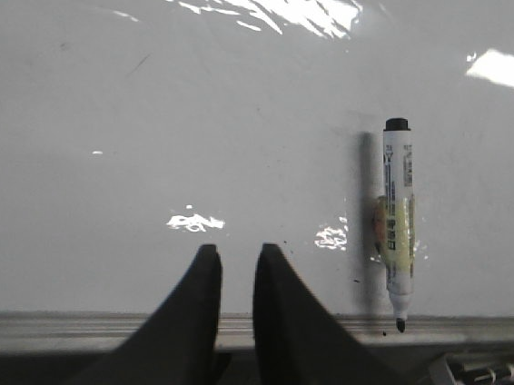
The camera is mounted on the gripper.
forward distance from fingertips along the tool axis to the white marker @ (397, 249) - 133 millimetres
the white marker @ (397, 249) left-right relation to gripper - right
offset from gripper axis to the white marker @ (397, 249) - right: 95 millimetres, down: 79 millimetres
